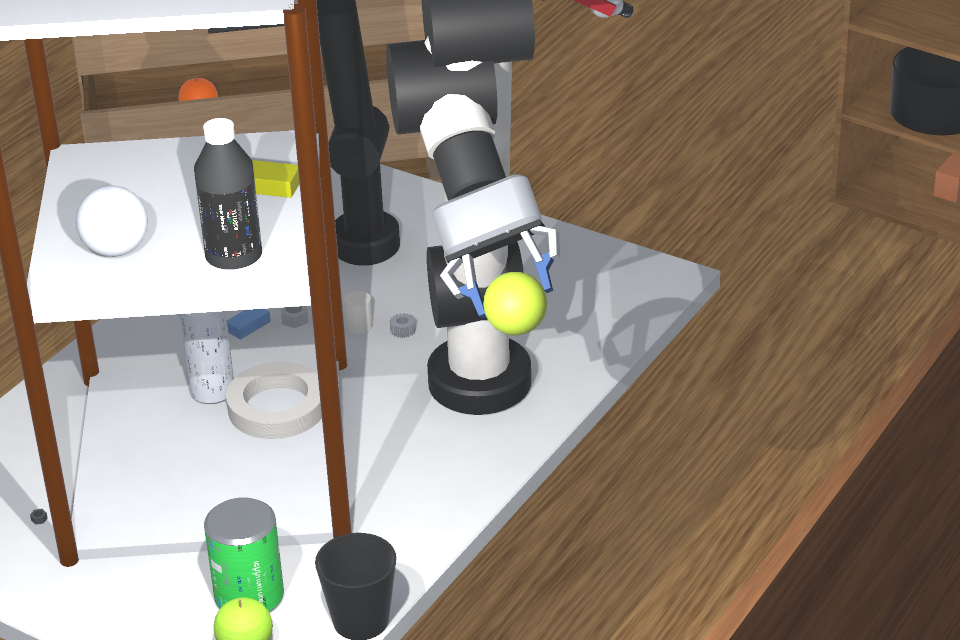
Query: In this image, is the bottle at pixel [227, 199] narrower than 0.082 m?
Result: Yes
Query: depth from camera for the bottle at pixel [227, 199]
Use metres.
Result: 2.2 m
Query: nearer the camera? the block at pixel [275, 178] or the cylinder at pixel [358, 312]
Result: The block
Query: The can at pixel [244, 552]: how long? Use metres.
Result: 0.1 m
